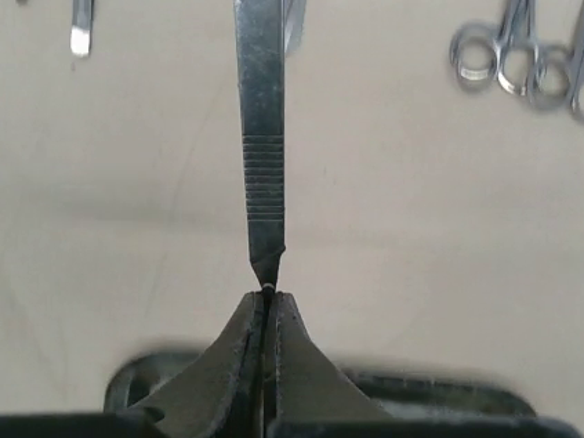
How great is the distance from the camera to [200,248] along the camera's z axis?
29.9 centimetres

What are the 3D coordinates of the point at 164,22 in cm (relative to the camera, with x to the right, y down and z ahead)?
(-6.8, -10.4, 28.5)

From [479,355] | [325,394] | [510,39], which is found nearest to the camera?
[325,394]

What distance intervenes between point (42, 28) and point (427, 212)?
0.23 metres

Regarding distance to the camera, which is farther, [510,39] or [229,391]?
[510,39]

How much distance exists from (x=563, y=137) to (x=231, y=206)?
0.19 m

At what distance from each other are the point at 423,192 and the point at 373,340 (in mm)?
87

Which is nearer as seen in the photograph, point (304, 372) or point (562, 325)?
point (304, 372)

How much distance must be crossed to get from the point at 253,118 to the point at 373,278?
0.636ft

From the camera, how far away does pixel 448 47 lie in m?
0.28

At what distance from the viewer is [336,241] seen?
297mm

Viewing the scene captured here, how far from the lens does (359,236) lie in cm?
29.7

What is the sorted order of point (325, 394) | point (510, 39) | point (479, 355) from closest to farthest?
point (325, 394) → point (510, 39) → point (479, 355)

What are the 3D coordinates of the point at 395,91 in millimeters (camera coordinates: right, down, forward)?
(56, -68, 287)

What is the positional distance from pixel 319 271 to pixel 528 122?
0.458 ft

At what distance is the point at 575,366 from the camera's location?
0.998 feet

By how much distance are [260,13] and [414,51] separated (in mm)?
194

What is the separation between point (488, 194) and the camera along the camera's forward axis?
0.29 m

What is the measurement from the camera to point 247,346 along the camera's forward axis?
10.4cm

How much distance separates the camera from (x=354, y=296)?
30.1 cm

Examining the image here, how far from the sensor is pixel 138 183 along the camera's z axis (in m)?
0.30

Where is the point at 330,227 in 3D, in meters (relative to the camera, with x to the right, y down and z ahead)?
(0.021, 0.004, 0.296)

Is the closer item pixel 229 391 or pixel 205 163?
pixel 229 391
